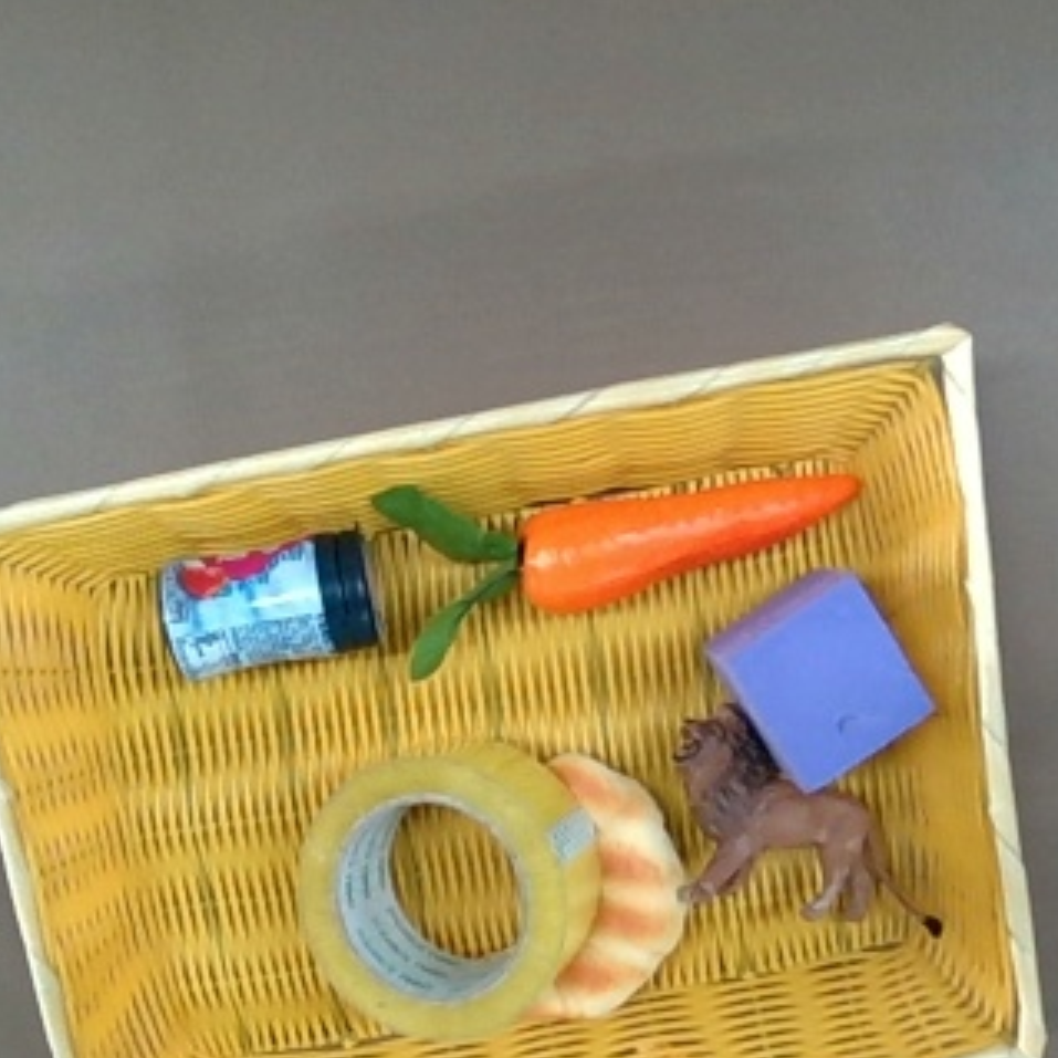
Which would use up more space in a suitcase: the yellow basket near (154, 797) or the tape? The yellow basket.
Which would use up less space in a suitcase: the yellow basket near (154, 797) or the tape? The tape.
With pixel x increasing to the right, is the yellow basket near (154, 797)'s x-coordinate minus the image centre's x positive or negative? Negative.
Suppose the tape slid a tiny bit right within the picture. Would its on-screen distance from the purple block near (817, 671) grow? No.
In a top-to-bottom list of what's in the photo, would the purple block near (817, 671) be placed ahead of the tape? Yes.
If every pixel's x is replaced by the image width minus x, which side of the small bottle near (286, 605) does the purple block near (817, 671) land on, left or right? Left.
